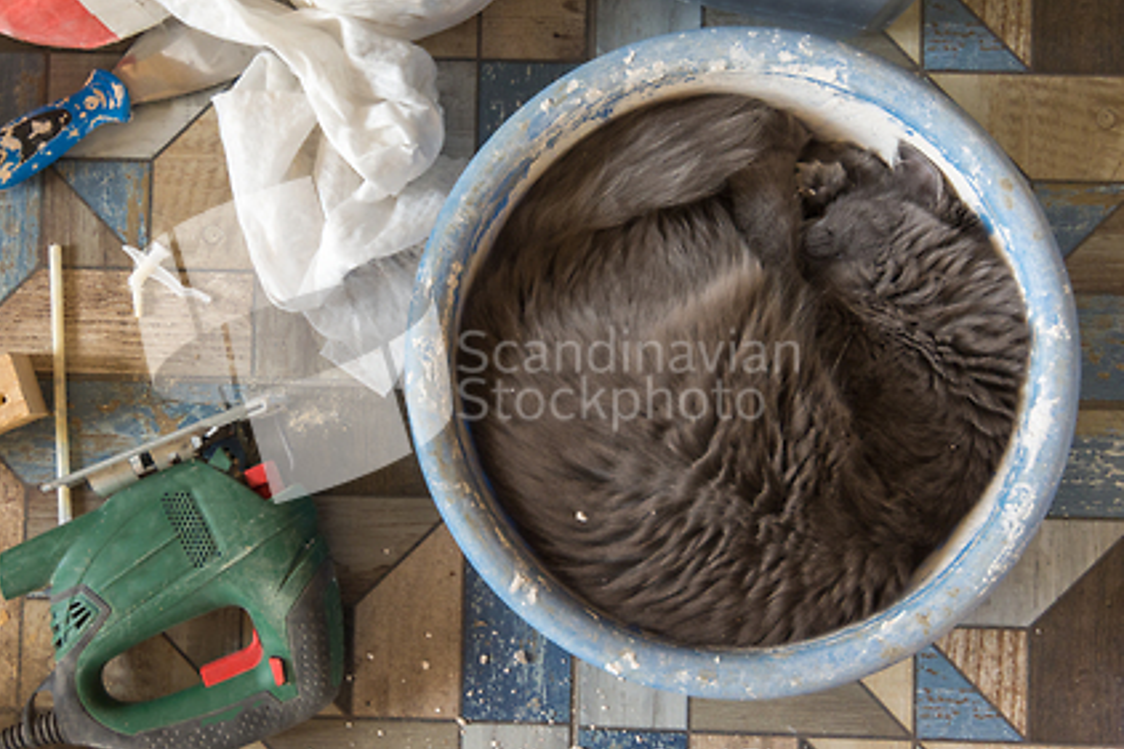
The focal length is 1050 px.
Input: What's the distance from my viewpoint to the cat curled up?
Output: 60.7 cm
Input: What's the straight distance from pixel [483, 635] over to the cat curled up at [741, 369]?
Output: 32.8 cm
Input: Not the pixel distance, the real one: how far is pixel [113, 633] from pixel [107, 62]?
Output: 43.6 cm
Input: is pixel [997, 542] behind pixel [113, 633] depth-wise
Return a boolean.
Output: False
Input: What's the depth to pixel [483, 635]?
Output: 81.1 cm
